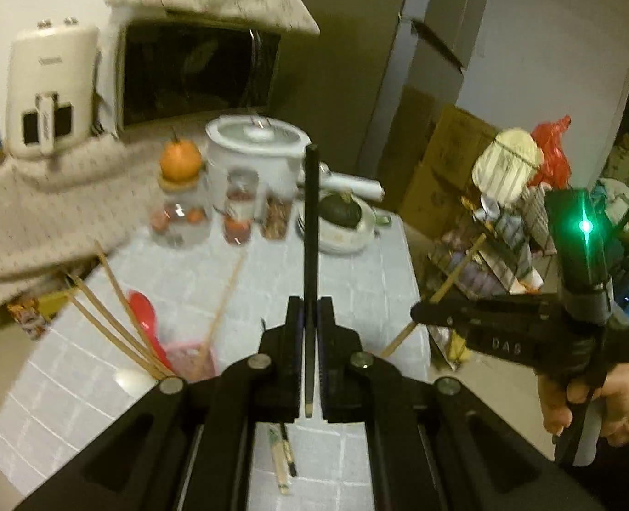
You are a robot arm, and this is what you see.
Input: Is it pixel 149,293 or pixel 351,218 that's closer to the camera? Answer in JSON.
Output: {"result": "pixel 149,293"}
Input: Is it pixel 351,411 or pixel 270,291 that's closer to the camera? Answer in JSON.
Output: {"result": "pixel 351,411"}
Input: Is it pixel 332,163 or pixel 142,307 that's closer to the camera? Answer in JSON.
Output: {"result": "pixel 142,307"}
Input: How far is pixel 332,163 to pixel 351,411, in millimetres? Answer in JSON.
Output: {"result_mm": 907}
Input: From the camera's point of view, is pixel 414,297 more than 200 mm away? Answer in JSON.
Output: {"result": true}
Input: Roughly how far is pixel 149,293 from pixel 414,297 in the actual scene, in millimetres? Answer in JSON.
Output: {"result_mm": 501}
